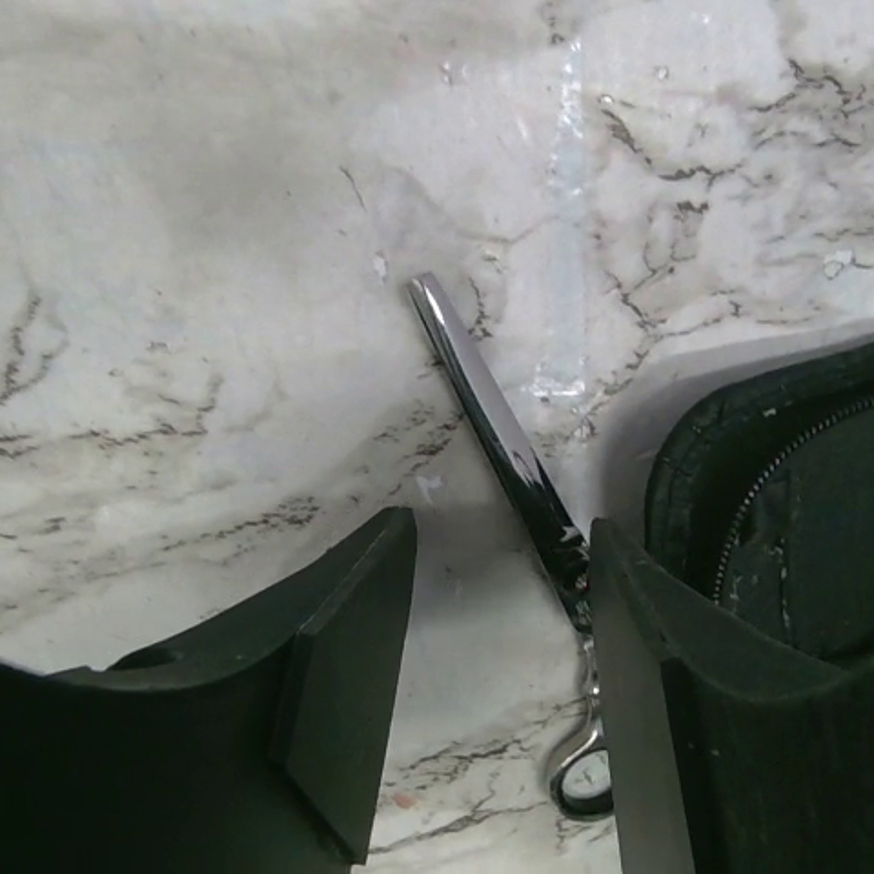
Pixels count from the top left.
- left or right of the jaws: the plain scissors at (579, 763)
= right
